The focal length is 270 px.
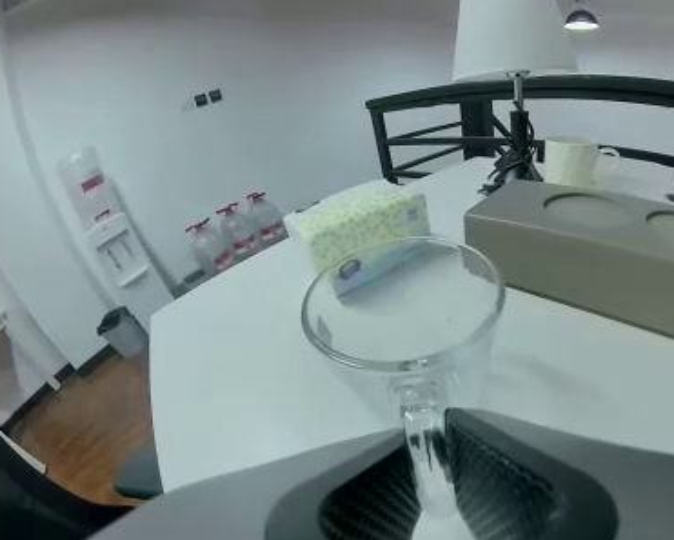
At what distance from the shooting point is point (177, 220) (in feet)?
7.016

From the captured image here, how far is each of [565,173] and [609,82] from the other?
58.1cm

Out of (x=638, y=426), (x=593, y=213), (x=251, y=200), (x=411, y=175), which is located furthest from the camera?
(x=251, y=200)

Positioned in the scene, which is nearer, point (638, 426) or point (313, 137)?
point (638, 426)

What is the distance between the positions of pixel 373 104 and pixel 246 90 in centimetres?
130.7

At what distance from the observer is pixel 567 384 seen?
0.401 feet

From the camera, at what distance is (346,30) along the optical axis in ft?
7.009

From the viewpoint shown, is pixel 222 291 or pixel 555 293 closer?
pixel 555 293

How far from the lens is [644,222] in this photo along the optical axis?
125 mm

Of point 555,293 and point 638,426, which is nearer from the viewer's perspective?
point 638,426

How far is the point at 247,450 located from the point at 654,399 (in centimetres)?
26.8

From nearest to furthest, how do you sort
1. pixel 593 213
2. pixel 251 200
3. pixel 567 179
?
pixel 593 213 < pixel 567 179 < pixel 251 200

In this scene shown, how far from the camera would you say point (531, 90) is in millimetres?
657

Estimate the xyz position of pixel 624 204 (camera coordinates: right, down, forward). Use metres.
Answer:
(0.246, -0.064, 0.153)

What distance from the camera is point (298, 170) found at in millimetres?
2458

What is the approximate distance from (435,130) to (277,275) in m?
1.725

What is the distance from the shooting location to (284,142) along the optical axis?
7.627 feet

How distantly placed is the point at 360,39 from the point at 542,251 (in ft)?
9.805

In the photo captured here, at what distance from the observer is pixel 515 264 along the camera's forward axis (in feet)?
0.651

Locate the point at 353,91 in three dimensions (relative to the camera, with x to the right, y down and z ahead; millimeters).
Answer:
(71, -1685, 2396)

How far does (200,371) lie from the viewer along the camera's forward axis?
255 mm

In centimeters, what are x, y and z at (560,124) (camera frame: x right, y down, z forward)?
(294.5, -213.9, 272.4)

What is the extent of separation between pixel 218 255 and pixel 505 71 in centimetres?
211.6
